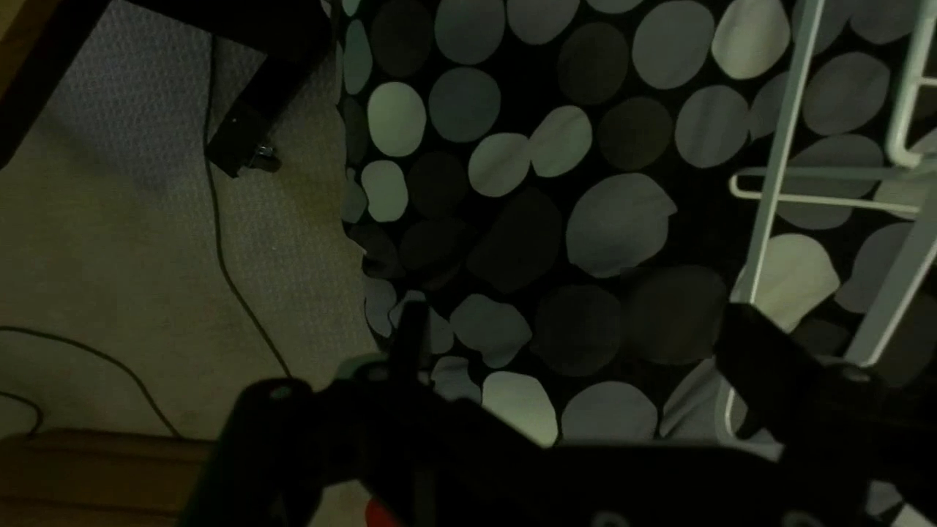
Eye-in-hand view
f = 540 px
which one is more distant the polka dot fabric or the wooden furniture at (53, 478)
the wooden furniture
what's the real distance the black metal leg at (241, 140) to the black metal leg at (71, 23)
62.0 centimeters
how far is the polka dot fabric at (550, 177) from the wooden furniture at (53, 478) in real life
139.9 centimeters
